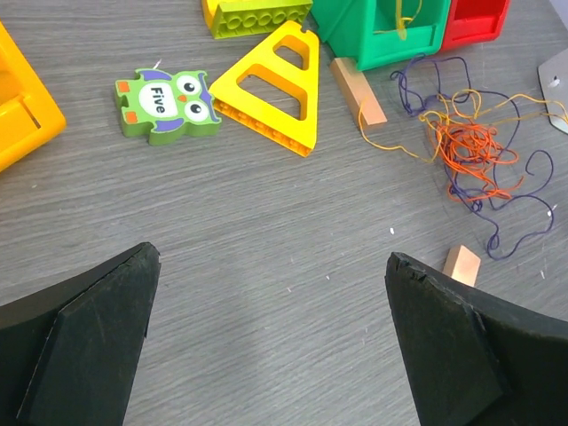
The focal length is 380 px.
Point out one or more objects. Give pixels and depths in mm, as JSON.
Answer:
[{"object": "yellow triangle block", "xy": [276, 89], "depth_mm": 342}, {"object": "small wooden block", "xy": [463, 263], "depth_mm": 339}, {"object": "bare grey counter", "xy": [258, 204], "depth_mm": 297}, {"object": "green owl tile", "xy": [167, 106], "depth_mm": 275}, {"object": "orange bin", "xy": [10, 120], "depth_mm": 209}]

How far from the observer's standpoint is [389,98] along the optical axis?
0.40 metres

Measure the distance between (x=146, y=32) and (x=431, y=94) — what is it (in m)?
0.30

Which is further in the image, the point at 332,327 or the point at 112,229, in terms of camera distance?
the point at 332,327

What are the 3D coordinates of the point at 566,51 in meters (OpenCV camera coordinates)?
(0.373, -0.213, 0.506)

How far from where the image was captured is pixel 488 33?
45.7 centimetres

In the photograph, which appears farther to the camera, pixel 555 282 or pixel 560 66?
pixel 560 66

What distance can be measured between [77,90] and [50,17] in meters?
0.07

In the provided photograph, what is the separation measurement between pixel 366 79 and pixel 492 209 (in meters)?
0.19

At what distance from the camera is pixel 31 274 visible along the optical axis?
0.22m

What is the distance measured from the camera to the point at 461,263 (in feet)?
1.11

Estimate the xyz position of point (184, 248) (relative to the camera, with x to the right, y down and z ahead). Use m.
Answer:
(-0.069, 0.024, 0.263)

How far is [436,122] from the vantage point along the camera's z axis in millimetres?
411

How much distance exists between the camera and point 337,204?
0.33m

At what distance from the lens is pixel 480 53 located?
49.5 centimetres

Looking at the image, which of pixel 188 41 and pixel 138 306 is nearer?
pixel 138 306

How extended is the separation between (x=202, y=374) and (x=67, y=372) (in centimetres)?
17.0

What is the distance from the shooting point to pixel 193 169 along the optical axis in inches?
11.25
